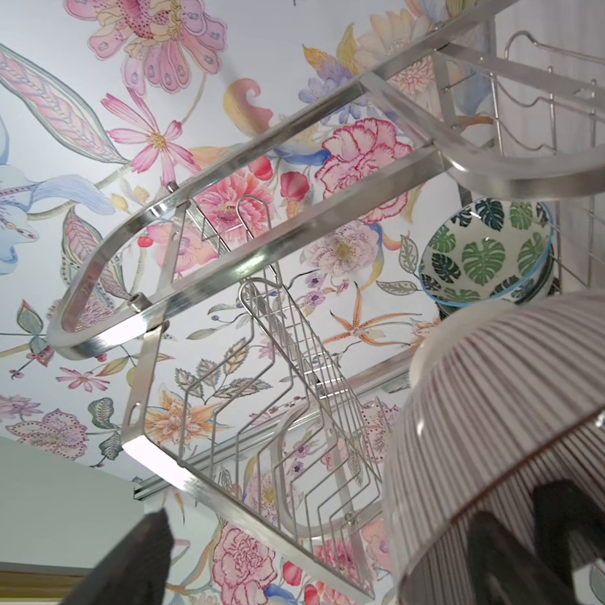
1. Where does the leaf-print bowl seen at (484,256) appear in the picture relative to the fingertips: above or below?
above
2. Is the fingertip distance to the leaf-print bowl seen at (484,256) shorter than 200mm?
no
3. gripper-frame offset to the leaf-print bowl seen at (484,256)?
183mm right, 46mm down and 324mm forward
